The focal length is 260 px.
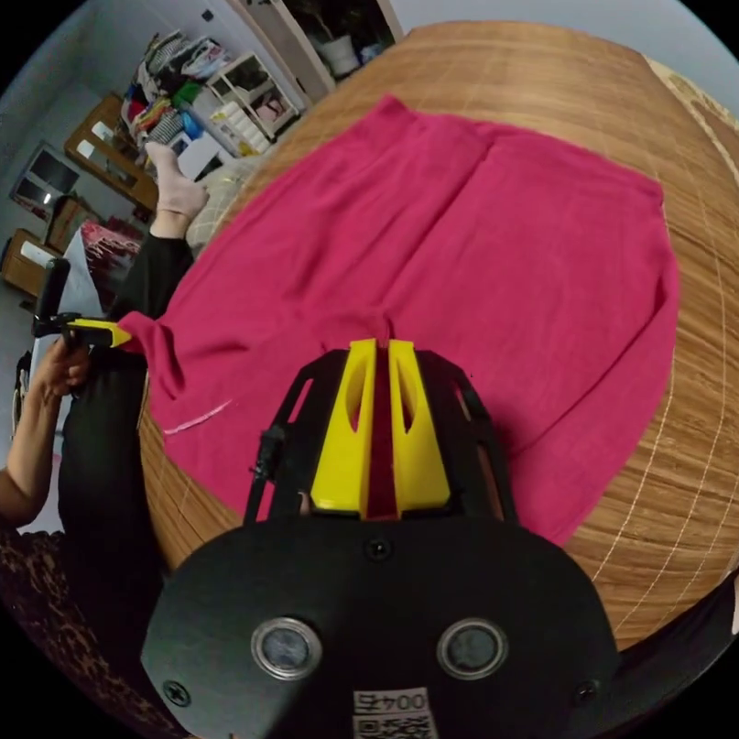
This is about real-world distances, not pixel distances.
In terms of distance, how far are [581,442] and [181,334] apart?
48.8cm

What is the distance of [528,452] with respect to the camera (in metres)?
0.14

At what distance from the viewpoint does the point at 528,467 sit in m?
0.14

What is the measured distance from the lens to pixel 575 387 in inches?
5.54

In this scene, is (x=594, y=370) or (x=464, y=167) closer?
(x=594, y=370)

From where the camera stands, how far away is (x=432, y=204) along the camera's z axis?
206 mm

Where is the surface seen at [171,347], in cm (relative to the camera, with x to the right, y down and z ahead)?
(-31.6, -3.0, 33.9)

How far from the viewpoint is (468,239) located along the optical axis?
7.46 inches

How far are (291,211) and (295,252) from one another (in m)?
0.08

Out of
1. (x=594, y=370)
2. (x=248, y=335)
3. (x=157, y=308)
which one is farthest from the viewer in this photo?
(x=157, y=308)

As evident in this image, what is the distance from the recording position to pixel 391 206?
227 mm

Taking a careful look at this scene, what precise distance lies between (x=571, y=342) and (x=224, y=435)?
13.10 inches

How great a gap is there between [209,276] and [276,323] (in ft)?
0.65

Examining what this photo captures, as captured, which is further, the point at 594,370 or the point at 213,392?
the point at 213,392

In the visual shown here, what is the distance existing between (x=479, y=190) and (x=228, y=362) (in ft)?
1.08

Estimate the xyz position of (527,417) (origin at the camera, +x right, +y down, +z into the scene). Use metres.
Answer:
(0.105, 0.033, 0.151)

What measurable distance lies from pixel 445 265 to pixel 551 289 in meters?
0.09

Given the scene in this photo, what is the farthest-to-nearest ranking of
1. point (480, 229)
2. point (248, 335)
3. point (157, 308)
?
point (157, 308), point (248, 335), point (480, 229)

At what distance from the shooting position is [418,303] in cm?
19.5

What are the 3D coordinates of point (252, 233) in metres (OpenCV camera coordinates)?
(-0.170, -0.191, 0.313)

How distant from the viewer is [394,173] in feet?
0.78

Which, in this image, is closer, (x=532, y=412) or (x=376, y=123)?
(x=532, y=412)

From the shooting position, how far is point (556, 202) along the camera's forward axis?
16.2 centimetres
